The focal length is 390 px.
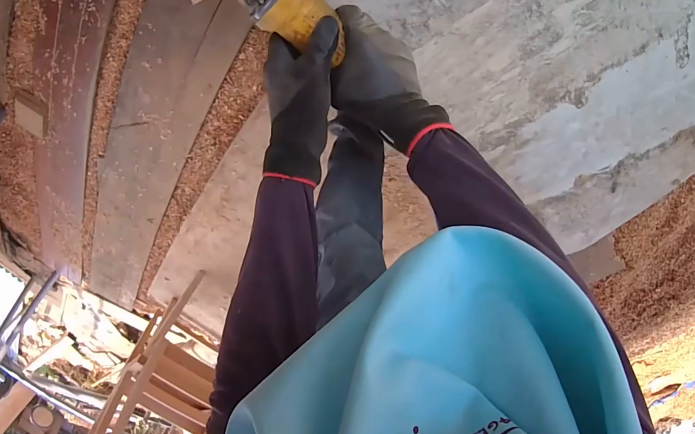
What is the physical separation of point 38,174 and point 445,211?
1.74 meters

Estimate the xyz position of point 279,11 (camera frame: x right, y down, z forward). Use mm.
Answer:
(-63, -197, 329)

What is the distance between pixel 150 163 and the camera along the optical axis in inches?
45.84

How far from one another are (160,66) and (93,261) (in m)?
1.26

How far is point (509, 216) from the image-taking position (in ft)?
0.97

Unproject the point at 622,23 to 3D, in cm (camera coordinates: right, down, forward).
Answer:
(37.2, -25.4, 36.8)

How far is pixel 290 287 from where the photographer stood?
33.4 centimetres

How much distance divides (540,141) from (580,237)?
0.23 m

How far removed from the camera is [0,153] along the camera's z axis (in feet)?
3.79

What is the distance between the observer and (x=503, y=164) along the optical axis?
556mm

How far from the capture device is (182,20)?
0.83 metres

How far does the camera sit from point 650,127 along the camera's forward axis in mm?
446

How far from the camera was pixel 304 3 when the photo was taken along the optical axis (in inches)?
13.02

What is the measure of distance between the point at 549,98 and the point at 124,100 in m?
1.12

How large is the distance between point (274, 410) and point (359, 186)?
565 millimetres

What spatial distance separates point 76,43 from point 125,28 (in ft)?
0.63

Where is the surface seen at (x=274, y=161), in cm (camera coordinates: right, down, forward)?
(-6.9, -5.3, 36.2)

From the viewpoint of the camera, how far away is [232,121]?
3.412 feet
